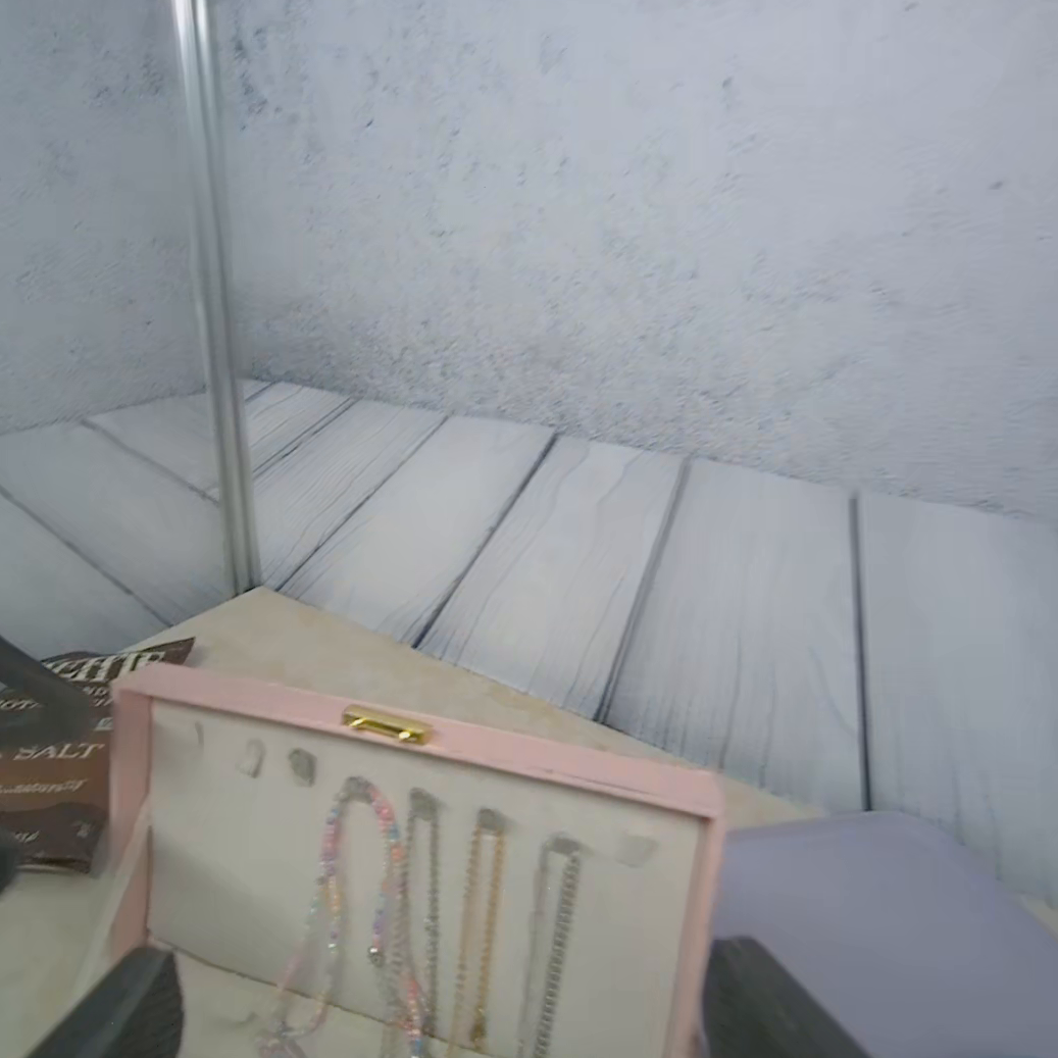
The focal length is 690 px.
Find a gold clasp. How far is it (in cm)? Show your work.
Pixel: (369, 720)
Opposite edges: (343, 713), (429, 737)
Apparent size = sqrt((429 - 343)**2 + (737 - 713)**2) = 89 px
Real size ~ 3.3 cm
Depth = focal length * real size / apparent size = 690 * 3.3 / 89 = 25.6 cm
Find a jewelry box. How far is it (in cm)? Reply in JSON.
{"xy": [308, 814], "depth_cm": 27.5}
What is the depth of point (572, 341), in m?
0.594
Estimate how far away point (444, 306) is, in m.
0.648
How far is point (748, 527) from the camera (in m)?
0.555
